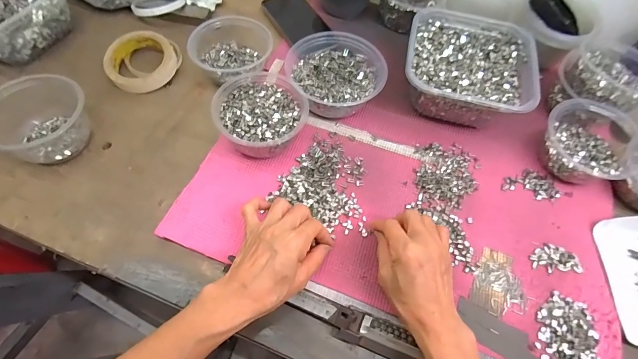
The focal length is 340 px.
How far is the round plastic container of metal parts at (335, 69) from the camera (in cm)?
48.5
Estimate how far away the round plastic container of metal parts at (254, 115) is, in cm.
44.2
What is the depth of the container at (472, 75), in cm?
49.8
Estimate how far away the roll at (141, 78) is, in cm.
50.6
